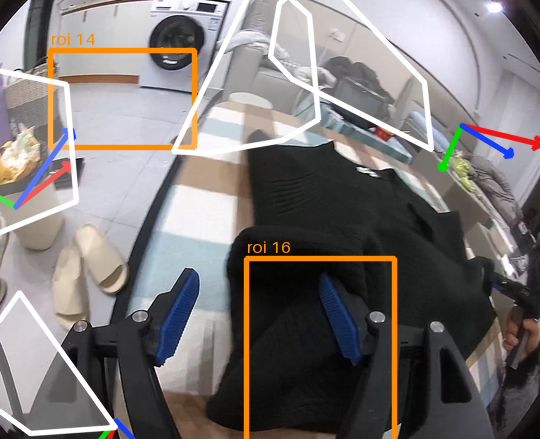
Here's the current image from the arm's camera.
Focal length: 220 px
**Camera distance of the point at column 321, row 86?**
1.66 meters

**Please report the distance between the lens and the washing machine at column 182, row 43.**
1.52 meters

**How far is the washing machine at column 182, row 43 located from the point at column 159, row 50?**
0.23 meters

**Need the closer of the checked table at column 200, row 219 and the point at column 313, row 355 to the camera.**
The point at column 313, row 355

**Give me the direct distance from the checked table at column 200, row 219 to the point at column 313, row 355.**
0.16 meters

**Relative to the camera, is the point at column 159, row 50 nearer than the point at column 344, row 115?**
Nope

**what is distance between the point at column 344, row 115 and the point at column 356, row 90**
0.19 meters

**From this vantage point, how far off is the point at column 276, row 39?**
1.97 meters

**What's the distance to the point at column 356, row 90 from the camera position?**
1.07 meters

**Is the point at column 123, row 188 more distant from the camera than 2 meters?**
Nope

